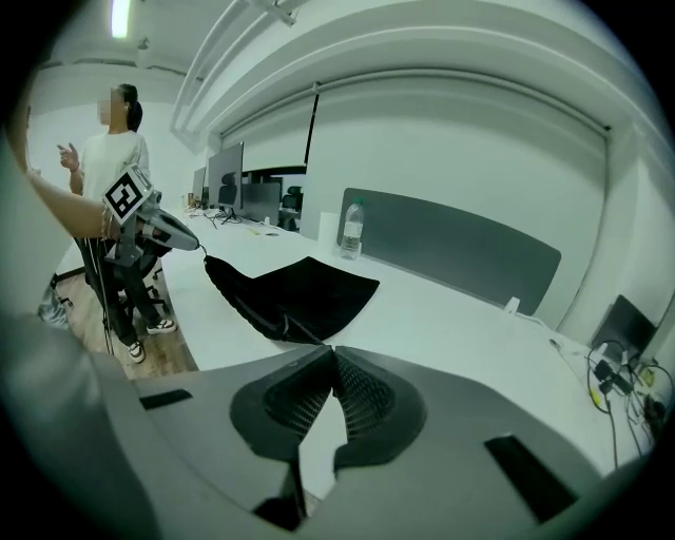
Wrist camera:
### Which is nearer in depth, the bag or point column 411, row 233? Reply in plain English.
Should be the bag.

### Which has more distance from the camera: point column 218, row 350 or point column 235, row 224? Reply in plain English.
The more distant is point column 235, row 224.

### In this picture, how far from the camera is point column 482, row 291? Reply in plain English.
That's 16.4 inches.

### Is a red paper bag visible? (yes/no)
no

